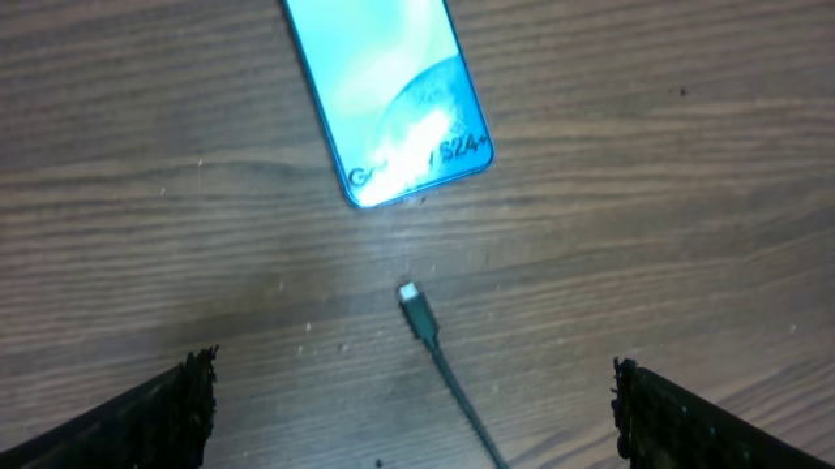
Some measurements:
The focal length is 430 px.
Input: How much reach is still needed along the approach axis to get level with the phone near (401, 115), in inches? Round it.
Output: 5 in.
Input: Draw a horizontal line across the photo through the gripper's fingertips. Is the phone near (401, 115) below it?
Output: No.
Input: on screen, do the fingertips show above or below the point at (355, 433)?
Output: Above.
